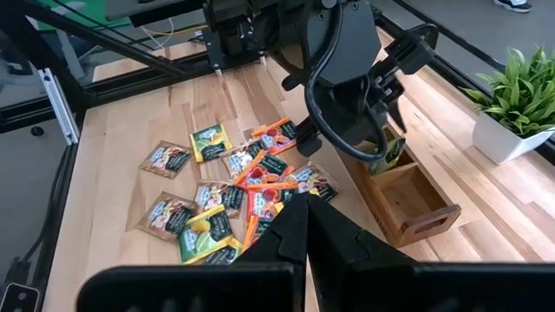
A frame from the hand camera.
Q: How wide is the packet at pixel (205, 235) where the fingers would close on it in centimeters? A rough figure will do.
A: 8
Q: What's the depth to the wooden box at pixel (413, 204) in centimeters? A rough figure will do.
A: 38
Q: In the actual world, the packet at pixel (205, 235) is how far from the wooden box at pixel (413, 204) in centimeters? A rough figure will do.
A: 29
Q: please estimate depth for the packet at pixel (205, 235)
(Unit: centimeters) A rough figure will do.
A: 39
